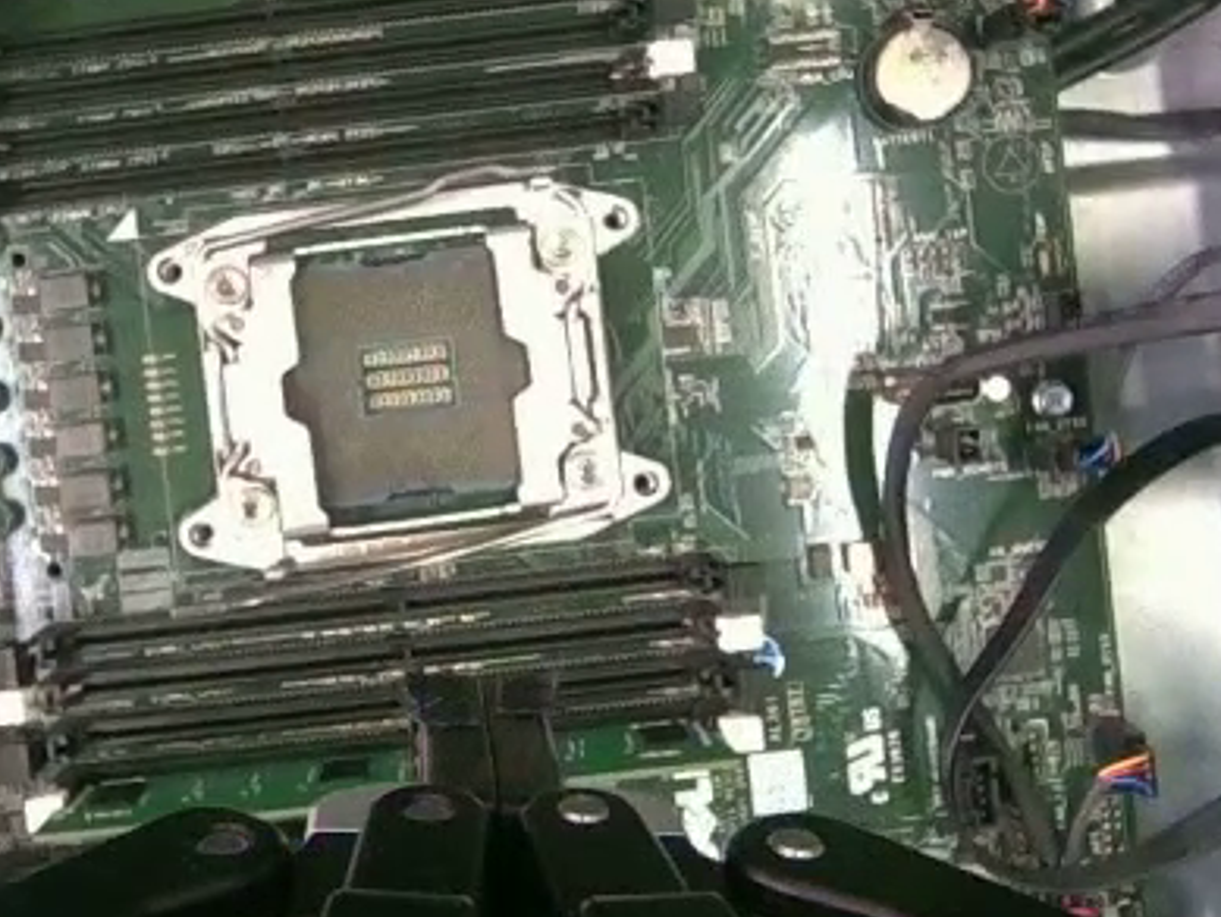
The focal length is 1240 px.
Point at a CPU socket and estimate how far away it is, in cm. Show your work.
Location: (403, 347)
Endpoints: (208, 402), (604, 355)
Apparent size = √((604 - 208)² + (402 - 355)²) = 399 px
Physical size ≈ 8.3 cm
Depth = focal length × physical size / apparent size = 1240 × 8.3 / 399 = 25.8 cm
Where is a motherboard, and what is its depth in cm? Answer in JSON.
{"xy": [130, 375], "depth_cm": 26.4}
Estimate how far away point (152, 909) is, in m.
0.090
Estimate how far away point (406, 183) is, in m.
0.260
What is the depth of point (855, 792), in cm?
26.1
